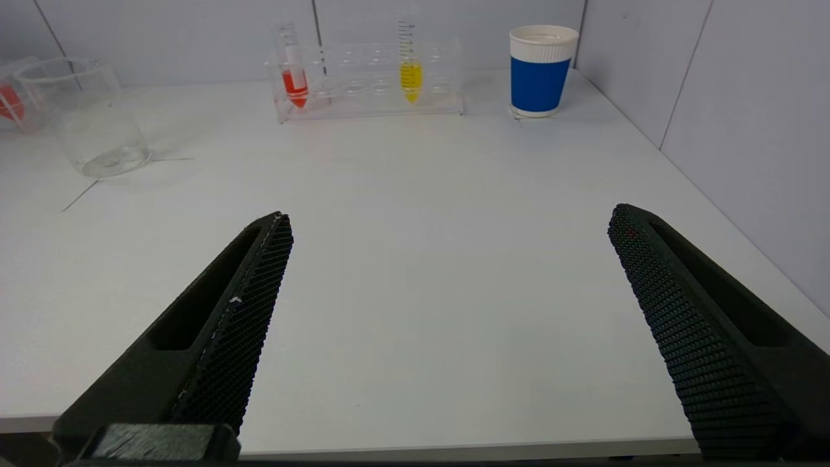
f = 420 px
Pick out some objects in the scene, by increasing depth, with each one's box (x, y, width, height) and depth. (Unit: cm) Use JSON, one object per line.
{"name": "clear plastic cup", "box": [14, 57, 137, 121], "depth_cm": 39.8}
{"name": "blue and white paper cup", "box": [510, 25, 69, 92], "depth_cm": 46.3}
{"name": "tube with yellow liquid", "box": [397, 20, 26, 84], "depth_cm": 51.4}
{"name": "tube with red liquid", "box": [274, 21, 35, 87], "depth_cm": 51.6}
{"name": "clear test tube rack", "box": [266, 41, 198, 83], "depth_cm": 54.6}

